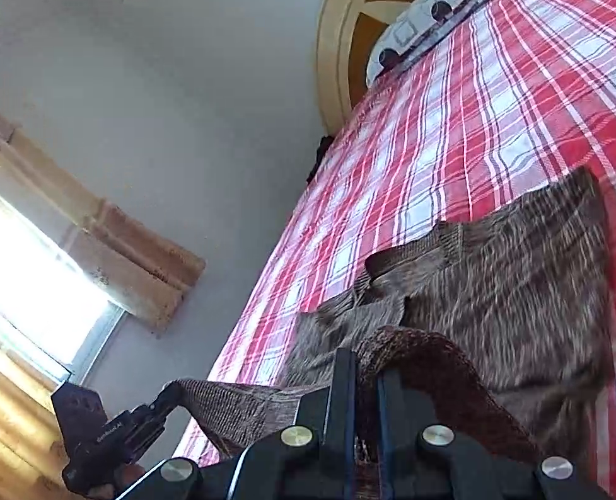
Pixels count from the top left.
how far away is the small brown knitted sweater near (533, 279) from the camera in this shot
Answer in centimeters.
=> About 23.4 cm.
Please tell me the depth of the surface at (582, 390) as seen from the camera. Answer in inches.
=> Its depth is about 6.0 in.
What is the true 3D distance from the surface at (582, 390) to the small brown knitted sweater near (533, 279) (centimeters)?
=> I get 9.8 cm.
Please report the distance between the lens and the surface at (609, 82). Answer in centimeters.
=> Maybe 28.0 cm.
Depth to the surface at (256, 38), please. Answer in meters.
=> The surface at (256, 38) sits about 1.795 m away.
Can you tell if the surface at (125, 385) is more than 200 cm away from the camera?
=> Nope.
